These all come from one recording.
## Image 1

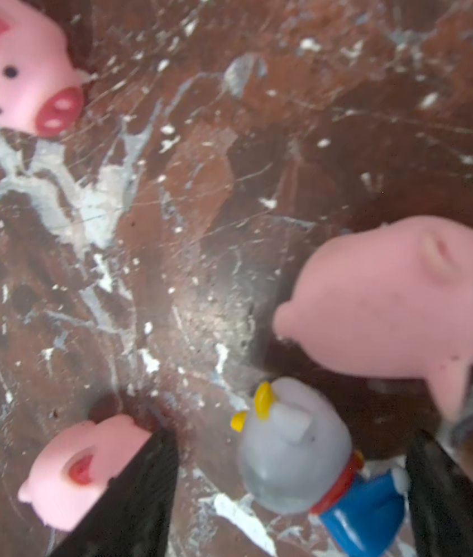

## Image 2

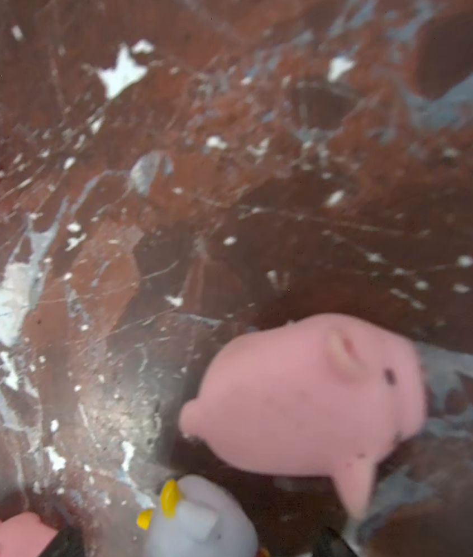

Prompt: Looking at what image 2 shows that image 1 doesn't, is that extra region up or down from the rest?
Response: up

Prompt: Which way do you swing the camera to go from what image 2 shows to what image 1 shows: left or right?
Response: left

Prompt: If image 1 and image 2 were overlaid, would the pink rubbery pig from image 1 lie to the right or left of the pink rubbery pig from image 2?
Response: right

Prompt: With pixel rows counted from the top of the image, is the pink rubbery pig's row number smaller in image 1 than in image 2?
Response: yes

